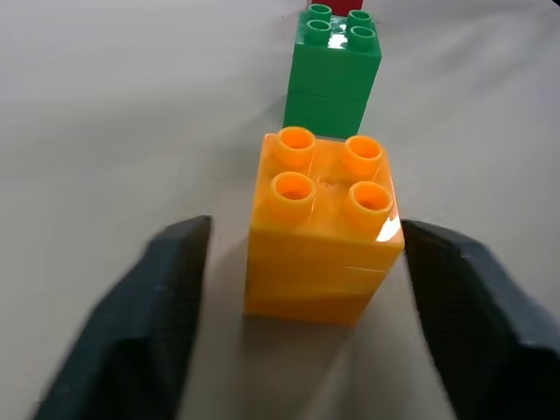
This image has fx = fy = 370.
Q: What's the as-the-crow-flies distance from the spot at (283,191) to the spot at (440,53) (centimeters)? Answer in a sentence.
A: My estimate is 18.8 centimetres.
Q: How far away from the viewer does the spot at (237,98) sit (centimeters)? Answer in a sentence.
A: Its depth is about 17.2 centimetres.
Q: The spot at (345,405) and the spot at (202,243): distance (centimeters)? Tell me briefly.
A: approx 5.2 centimetres
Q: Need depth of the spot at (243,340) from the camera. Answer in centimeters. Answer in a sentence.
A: Its depth is about 9.5 centimetres.
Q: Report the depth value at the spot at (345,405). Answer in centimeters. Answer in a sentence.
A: It's about 8.8 centimetres away.
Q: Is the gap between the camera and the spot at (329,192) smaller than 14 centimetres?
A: yes
